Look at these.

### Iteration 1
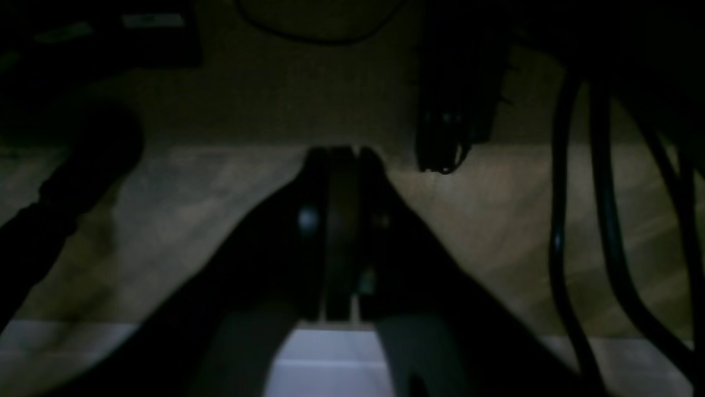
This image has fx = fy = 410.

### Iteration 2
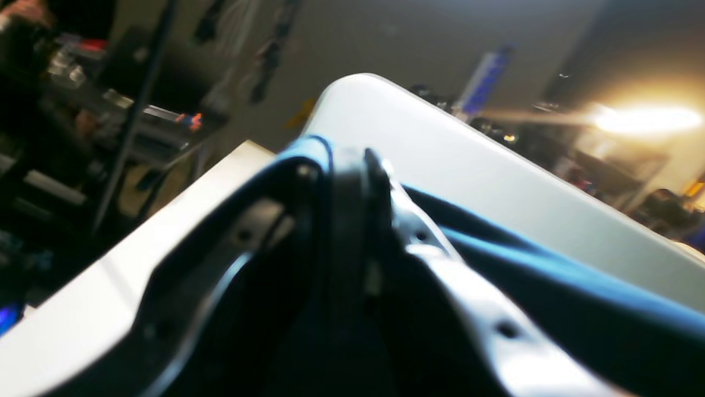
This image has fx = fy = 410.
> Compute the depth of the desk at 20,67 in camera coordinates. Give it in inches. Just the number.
47.6
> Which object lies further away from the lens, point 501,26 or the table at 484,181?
point 501,26
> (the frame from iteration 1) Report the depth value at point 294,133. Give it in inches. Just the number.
26.9
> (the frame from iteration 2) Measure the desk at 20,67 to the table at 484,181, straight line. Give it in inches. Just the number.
54.9
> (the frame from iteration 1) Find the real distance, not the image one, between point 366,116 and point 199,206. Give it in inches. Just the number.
14.5
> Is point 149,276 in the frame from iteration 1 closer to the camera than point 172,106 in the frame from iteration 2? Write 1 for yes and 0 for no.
1
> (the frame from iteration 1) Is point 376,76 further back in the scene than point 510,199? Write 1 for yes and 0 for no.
0
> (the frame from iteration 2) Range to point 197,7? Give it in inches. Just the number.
86.0
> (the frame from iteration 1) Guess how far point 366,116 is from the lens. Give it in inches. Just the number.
26.0
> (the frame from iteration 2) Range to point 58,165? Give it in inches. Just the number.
55.2
